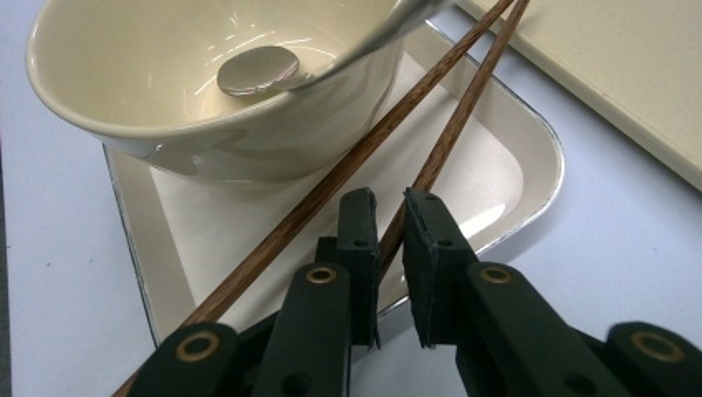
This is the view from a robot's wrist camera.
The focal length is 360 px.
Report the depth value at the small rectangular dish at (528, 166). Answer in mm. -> 136 millimetres
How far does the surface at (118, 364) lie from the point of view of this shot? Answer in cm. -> 12.7 centimetres
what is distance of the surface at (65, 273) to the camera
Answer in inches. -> 5.8 inches
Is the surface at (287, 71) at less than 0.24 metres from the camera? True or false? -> true
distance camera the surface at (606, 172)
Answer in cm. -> 13.5 centimetres
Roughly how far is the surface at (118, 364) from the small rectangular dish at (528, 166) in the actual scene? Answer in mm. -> 166 millimetres
